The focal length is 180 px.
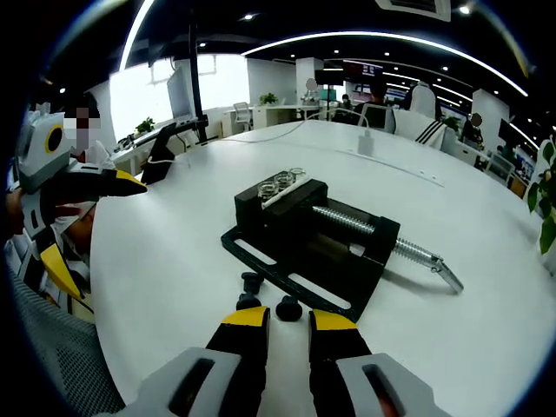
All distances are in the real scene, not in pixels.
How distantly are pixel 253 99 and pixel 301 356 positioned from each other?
5727 millimetres

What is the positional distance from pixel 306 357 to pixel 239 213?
14.4 centimetres

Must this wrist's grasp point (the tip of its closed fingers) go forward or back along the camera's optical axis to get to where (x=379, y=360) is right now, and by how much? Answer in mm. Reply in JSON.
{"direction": "back", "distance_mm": 80}

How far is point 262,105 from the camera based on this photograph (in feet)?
12.34

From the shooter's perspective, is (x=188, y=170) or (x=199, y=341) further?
(x=188, y=170)

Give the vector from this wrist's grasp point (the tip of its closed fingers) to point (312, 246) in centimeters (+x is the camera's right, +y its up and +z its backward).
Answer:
(1.7, 4.1, -2.2)

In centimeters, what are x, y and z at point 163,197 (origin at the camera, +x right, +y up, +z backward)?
(-22.5, 4.2, -28.3)

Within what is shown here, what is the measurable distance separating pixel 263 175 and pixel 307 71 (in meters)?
6.22

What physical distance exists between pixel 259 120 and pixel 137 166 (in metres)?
2.82

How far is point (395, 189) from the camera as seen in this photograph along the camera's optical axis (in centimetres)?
27.6

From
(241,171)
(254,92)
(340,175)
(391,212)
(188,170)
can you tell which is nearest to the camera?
(391,212)

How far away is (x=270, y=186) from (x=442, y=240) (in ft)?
0.74

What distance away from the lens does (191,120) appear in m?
0.57

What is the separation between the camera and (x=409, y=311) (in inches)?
4.43

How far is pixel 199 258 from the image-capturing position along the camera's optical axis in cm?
17.0

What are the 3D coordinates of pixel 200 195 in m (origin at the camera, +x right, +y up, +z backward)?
(-0.142, 0.042, -0.279)

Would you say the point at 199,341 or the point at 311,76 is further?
the point at 311,76

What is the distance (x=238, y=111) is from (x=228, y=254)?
4.63 metres

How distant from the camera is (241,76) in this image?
3.88 metres

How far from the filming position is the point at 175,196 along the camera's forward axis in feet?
0.92

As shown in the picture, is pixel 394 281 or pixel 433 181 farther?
pixel 433 181

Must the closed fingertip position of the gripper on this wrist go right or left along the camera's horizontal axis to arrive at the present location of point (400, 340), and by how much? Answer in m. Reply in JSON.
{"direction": "right", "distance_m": 0.081}

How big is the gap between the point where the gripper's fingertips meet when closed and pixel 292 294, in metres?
0.01

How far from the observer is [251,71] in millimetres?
3942

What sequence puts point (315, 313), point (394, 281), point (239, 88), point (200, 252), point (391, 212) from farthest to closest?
point (239, 88) > point (391, 212) > point (200, 252) > point (394, 281) > point (315, 313)

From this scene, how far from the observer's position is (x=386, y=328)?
0.10 metres

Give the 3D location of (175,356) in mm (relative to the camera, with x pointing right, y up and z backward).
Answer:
(-82, -100, -88)
